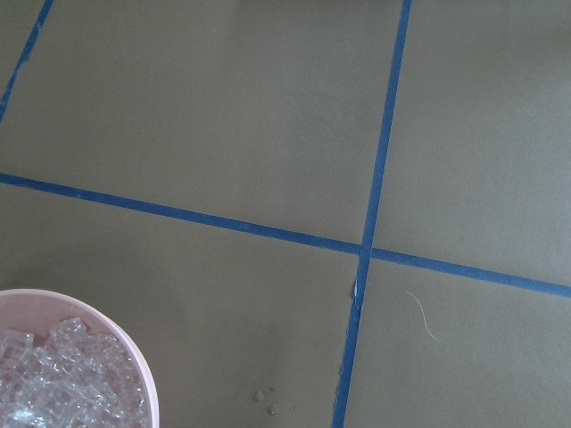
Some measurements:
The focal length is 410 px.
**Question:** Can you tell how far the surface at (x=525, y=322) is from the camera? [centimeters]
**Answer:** 38.1 cm.

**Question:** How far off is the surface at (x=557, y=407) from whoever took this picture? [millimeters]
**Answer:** 363 mm.

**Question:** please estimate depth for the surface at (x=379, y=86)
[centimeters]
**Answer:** 44.3 cm.

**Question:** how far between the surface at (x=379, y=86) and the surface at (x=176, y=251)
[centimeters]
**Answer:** 27.3 cm.

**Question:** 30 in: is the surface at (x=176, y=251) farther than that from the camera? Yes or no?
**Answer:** No.

